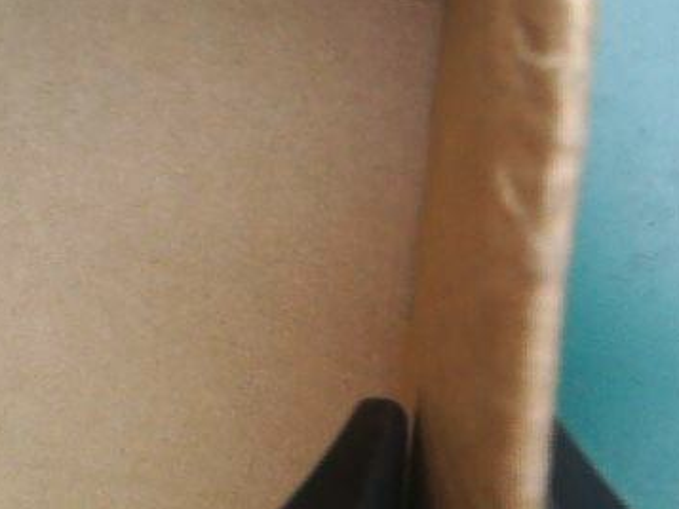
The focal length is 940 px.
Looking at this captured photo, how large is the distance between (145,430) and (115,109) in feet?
0.20

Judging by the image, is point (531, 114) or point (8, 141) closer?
point (531, 114)

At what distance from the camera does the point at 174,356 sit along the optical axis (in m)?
0.19

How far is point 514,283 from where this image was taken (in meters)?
0.08

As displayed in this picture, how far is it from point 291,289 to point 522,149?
0.340 feet

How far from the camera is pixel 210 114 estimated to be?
17.9cm

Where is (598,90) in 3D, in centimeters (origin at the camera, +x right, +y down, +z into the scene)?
(4.8, -3.1, 17.1)

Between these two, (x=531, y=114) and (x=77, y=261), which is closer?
(x=531, y=114)

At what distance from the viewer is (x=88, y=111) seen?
0.18 m

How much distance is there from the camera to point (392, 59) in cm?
17.2

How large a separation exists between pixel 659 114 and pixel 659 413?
56mm

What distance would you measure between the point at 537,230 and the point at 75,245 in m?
0.13

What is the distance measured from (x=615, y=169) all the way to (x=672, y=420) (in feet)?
0.16

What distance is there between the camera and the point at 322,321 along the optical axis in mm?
180

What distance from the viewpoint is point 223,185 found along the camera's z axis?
0.18m

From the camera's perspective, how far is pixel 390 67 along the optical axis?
0.17 meters

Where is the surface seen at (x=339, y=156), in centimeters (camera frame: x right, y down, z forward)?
(0.0, -1.8, 17.6)

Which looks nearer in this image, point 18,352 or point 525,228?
point 525,228

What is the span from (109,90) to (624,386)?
0.11 meters

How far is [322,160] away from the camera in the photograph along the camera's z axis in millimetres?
177

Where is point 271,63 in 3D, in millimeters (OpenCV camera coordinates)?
(-13, -36, 176)
